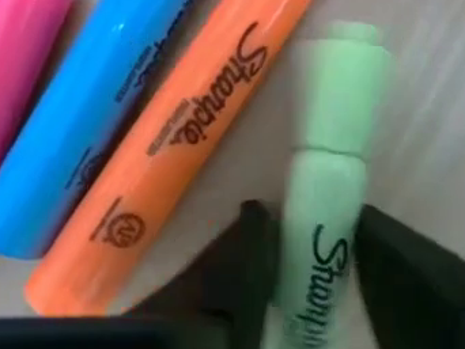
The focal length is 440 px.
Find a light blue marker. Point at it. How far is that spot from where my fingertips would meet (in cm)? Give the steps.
Where the fingertips would meet: pixel (306, 219), depth ~ 11.0 cm
Light blue marker: pixel (49, 167), depth ~ 9.3 cm
Ahead = object depth - fingertip depth = 9.3 - 11.0 = -1.7 cm
Right of the fingertips ~ -5.6 cm
Down from the fingertips ~ -1.4 cm
Total distance = sqrt(ahead**2 + right**2 + down**2) = sqrt((-1.7)**2 + (-5.6)**2 + (-1.4)**2) = 6.0 cm
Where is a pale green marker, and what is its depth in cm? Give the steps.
Location: (348, 59)
Edges: (287, 195), (359, 209)
Size in pixels = sqrt((359 - 287)**2 + (209 - 195)**2) = 73 px
True size ~ 1.5 cm
Distance = focal length * true size / size in pixels = 440 * 1.5 / 73 = 9.0 cm
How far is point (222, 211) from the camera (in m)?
0.102
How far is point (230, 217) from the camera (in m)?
0.102
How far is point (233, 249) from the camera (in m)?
0.080
